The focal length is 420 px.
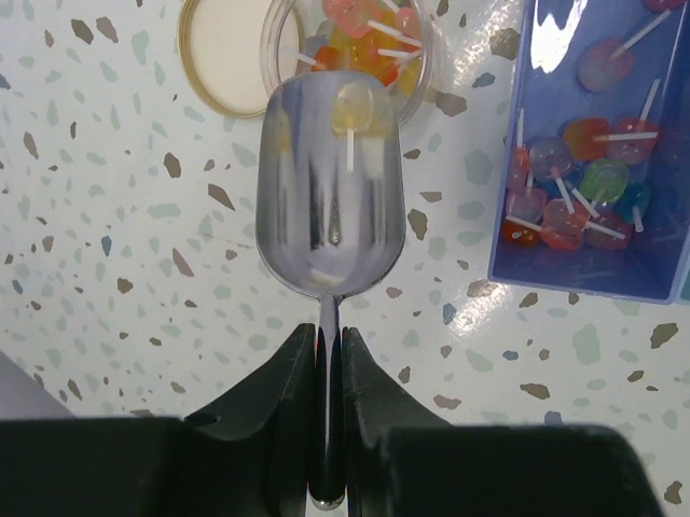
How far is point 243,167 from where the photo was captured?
296 mm

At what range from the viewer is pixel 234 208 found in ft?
1.02

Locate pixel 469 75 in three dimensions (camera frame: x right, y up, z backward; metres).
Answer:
(0.065, 0.104, -0.232)

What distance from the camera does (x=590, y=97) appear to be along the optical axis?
0.21 meters

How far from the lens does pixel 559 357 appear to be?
0.886ft

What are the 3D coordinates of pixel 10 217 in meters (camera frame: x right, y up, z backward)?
(-0.324, 0.043, -0.393)

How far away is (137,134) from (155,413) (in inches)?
10.79

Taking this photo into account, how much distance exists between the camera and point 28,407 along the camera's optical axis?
471mm

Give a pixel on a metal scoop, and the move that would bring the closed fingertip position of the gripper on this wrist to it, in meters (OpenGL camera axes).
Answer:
(329, 194), offset (0.000, 0.048, 0.002)

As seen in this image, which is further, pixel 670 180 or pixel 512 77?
pixel 512 77

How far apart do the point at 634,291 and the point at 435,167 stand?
0.412ft

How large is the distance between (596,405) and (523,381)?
4.7 centimetres

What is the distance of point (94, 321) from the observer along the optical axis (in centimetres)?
40.5

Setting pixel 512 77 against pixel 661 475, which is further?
pixel 661 475

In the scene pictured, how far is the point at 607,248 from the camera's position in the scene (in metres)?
0.22

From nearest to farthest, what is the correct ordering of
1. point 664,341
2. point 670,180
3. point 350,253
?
point 350,253
point 670,180
point 664,341

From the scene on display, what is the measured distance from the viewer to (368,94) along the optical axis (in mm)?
152

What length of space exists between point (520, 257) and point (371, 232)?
10.4 centimetres
